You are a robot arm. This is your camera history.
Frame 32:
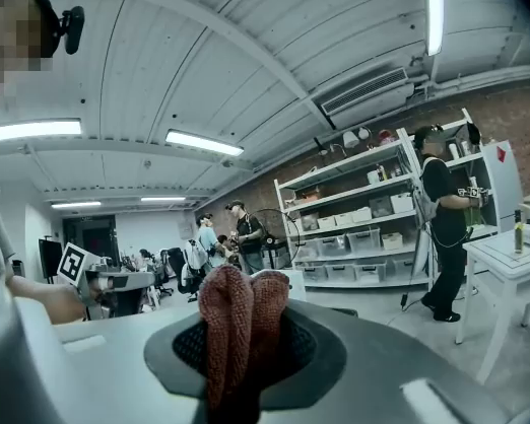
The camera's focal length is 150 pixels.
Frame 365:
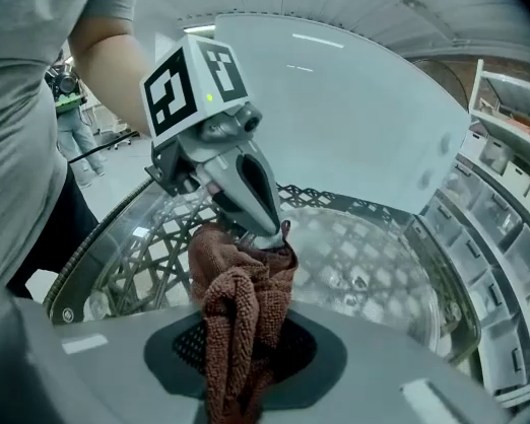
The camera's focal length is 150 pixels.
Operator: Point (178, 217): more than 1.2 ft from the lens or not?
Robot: No
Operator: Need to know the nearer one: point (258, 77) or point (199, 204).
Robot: point (258, 77)
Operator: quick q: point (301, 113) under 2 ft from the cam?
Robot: Yes
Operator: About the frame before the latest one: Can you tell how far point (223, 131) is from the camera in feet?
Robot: 7.4
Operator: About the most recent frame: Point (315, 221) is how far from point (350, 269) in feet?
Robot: 0.3
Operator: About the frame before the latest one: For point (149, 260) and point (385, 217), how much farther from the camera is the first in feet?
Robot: 4.5
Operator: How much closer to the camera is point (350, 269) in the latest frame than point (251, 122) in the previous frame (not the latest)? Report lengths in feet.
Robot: 6.7
